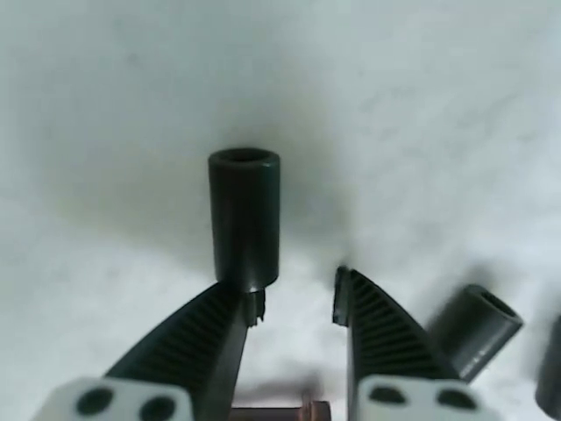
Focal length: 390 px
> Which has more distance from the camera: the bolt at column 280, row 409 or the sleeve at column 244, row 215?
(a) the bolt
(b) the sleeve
(a) the bolt
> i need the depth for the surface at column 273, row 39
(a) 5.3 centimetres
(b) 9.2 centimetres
(b) 9.2 centimetres
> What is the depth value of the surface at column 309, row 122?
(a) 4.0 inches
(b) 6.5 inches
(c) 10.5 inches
(a) 4.0 inches
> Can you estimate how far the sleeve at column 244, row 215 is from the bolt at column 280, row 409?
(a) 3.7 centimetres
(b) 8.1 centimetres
(b) 8.1 centimetres
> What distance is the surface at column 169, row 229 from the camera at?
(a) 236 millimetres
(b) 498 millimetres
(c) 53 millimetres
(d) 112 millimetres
(d) 112 millimetres
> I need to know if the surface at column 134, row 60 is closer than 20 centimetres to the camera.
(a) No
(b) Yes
(b) Yes
